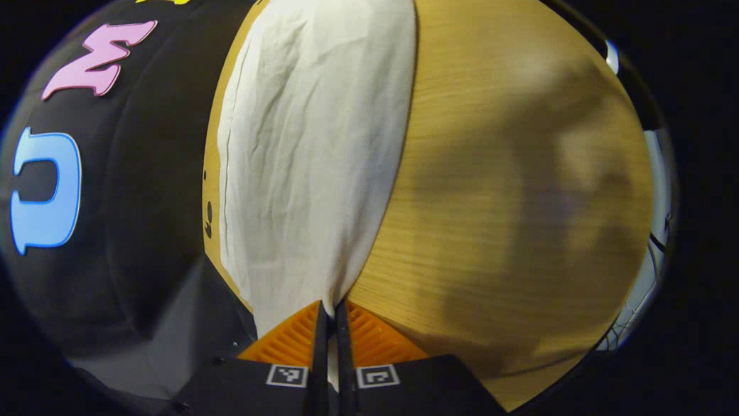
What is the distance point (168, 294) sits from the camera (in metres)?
0.383

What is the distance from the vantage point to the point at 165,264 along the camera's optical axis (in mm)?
394

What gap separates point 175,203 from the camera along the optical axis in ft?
1.431

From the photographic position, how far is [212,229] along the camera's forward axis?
40.5 centimetres

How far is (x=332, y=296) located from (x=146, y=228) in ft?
1.867

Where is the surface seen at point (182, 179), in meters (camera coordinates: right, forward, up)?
(-0.496, 0.456, 0.088)

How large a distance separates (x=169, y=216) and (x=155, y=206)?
52mm

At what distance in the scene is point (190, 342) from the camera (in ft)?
1.166

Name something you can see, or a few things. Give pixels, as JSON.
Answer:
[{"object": "white trousers", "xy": [313, 146]}]

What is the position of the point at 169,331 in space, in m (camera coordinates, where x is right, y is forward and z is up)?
(-0.500, 0.329, -0.381)

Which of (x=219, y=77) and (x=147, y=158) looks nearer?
(x=147, y=158)

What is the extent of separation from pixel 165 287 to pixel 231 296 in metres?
0.199

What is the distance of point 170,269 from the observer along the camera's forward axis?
40.6 cm

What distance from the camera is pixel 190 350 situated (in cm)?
34.3

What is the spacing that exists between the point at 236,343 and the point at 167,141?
2.212ft

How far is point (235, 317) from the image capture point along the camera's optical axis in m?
0.498
